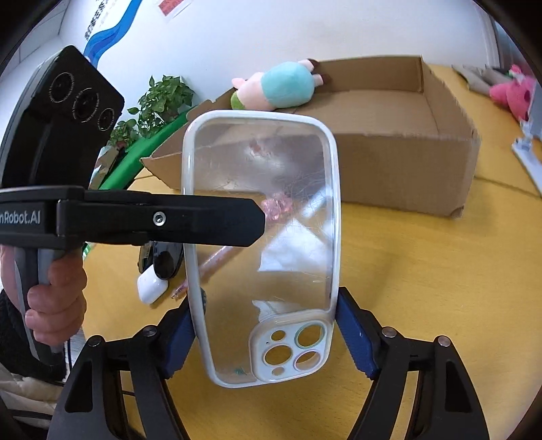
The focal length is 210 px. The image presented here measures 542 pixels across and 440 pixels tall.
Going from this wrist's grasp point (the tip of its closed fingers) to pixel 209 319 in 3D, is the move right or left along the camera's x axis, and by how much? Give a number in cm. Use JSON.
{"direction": "left", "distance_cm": 3.0}

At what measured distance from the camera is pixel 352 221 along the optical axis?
183mm

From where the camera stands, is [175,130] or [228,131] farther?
[175,130]

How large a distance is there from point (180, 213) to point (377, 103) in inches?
14.89

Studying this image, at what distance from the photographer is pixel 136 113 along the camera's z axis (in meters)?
0.979

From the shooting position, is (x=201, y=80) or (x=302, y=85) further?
(x=201, y=80)

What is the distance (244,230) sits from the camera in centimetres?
8.2

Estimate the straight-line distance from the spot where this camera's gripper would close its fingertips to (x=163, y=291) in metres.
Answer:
0.152

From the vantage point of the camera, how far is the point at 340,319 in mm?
104

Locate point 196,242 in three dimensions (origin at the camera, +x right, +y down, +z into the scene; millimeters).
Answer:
(-27, 4, 78)

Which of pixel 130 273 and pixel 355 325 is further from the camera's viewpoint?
pixel 130 273

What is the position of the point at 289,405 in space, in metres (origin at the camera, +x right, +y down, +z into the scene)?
(0.016, 0.125, 0.112)

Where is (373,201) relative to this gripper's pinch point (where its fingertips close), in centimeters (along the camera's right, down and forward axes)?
(9.6, -6.6, 4.3)

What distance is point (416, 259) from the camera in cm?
13.8

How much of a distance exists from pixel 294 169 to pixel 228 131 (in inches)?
1.51

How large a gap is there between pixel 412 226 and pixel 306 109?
311 mm

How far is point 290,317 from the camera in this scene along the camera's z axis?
103 mm

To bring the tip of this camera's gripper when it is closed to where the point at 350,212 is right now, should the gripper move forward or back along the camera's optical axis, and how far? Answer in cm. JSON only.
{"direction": "forward", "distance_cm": 6.0}

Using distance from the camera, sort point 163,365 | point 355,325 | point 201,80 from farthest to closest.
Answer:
point 201,80, point 355,325, point 163,365

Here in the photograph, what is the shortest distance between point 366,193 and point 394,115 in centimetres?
19.4

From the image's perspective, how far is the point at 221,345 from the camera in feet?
0.318

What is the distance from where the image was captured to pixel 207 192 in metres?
0.092

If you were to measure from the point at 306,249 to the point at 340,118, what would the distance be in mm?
281

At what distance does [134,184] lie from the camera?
55.1 cm

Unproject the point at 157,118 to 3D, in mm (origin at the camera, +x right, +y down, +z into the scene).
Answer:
(-739, -768, 1089)

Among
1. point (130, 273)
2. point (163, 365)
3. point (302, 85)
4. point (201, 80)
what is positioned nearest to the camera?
point (163, 365)

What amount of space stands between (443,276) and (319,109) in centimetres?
34.3
